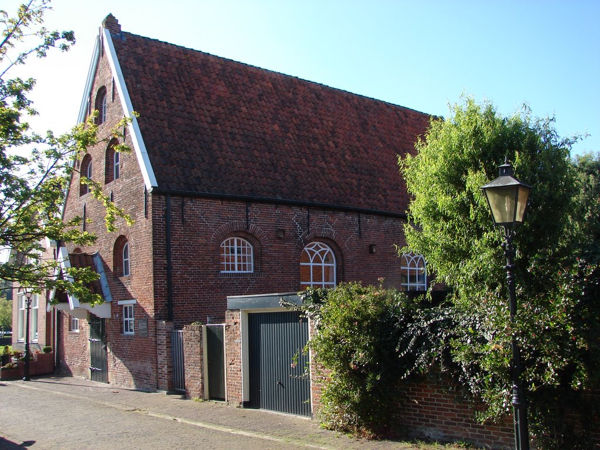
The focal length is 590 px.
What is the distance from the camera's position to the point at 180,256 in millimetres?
15719

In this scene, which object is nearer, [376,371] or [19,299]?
[376,371]

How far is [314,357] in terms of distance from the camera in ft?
32.5

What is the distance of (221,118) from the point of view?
18.6m

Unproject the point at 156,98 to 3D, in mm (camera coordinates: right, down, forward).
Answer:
(-4280, -3757, 17594)

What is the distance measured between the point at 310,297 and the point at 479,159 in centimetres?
425

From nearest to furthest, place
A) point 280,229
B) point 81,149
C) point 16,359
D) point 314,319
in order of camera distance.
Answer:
1. point 314,319
2. point 81,149
3. point 280,229
4. point 16,359

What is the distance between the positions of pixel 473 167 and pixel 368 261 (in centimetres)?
869

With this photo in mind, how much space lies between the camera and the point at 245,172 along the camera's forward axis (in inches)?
694

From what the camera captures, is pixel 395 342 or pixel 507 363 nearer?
pixel 507 363

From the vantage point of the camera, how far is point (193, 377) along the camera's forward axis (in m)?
13.8

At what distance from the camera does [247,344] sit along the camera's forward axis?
12.3 meters

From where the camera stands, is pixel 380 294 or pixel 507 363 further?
pixel 380 294

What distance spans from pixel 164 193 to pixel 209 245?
6.20 feet

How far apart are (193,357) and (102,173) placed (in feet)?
26.4

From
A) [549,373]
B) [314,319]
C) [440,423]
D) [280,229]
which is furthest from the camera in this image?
[280,229]

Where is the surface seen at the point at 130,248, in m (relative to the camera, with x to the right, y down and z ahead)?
(-4.79, 0.67, 16.77)

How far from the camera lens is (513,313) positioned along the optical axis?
6562mm

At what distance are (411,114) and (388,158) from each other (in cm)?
466

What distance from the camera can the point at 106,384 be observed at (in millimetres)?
17828

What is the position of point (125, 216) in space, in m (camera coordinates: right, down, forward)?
(-4.56, -0.22, 15.41)

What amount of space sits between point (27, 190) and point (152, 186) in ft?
10.5

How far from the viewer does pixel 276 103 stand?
20906 mm
